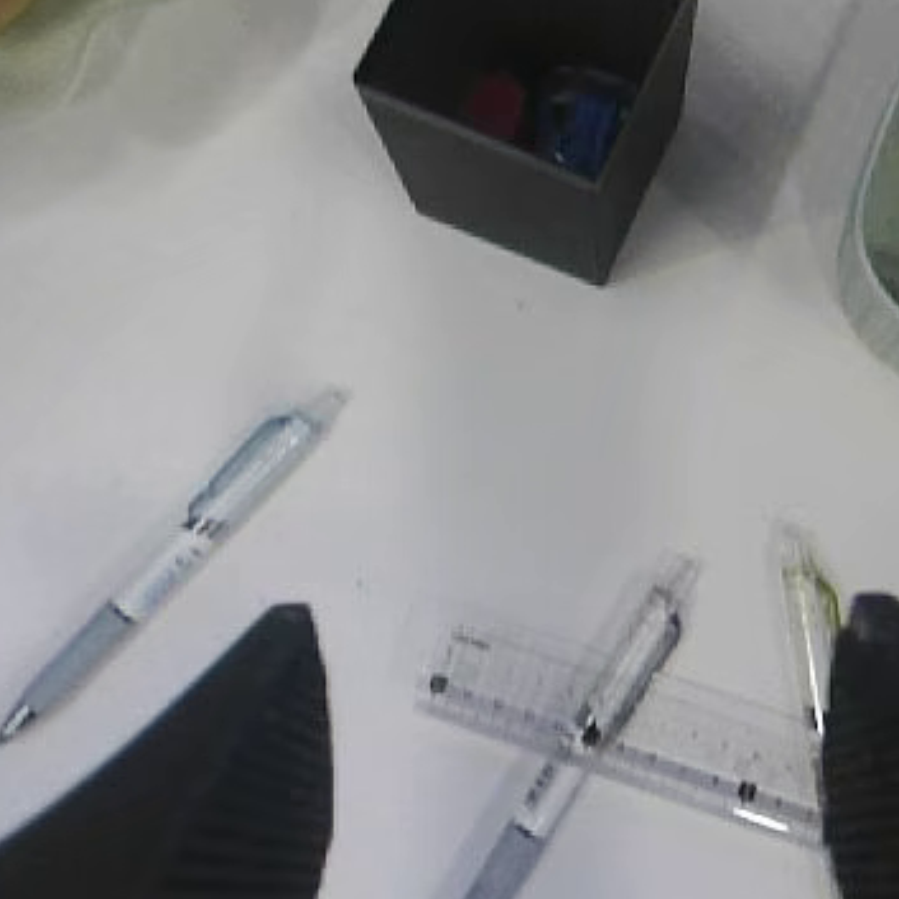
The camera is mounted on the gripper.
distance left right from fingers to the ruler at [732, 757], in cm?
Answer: Close to 5.4 centimetres to the right.
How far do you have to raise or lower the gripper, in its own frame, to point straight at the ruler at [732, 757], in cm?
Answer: Shift 19.8 centimetres down.
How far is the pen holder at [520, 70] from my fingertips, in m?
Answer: 0.329 metres, roughly.
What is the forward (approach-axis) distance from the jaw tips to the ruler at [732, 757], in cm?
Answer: 20.5 centimetres.
